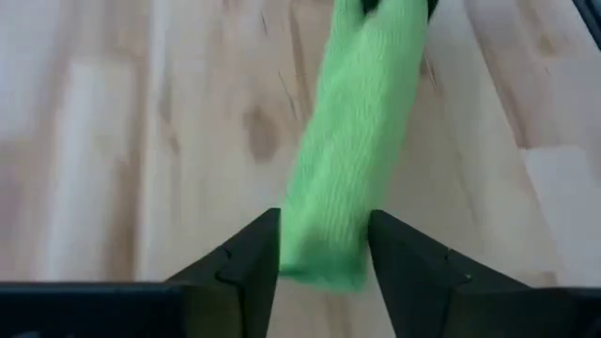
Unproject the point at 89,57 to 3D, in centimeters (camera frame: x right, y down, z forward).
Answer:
(-11.8, -6.3, 16.6)

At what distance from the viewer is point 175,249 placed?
5.48 inches

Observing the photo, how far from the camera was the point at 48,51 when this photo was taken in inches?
6.48

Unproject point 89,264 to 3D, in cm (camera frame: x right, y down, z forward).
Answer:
(-9.4, 4.1, 13.3)

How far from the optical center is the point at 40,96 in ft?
0.51

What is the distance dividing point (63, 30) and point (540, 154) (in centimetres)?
28.6

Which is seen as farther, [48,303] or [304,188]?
[304,188]

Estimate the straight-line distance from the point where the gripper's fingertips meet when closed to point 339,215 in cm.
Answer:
0.4

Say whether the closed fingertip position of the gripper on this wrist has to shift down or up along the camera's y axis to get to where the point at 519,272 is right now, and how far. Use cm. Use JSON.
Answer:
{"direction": "down", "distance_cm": 3.3}

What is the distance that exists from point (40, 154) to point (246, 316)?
14.9 cm

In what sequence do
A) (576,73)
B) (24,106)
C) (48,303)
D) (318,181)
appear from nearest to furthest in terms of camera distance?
(48,303)
(318,181)
(24,106)
(576,73)

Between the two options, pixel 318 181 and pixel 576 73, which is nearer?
pixel 318 181

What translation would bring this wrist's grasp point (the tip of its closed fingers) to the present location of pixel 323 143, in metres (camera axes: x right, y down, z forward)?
(-0.001, -0.031, 0.019)

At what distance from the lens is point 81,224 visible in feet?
0.45

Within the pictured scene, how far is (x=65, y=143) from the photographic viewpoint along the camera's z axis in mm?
149

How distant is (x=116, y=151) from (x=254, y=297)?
0.12 metres

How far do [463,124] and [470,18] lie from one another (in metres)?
0.09

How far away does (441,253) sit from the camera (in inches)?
2.86

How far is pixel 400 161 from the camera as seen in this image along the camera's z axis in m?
0.17

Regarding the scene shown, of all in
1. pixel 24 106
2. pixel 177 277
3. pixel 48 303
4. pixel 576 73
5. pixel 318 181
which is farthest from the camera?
pixel 576 73

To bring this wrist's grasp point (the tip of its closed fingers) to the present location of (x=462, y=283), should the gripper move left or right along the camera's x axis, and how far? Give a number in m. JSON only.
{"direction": "right", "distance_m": 0.021}

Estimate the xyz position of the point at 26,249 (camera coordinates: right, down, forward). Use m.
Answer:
(-0.121, 0.034, 0.132)

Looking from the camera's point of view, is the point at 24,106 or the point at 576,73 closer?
the point at 24,106

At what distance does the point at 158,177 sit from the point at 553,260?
20.9 cm

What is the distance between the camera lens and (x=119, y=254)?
0.445 ft

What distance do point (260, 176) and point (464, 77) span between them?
14.5cm

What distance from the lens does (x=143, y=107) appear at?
6.31 inches
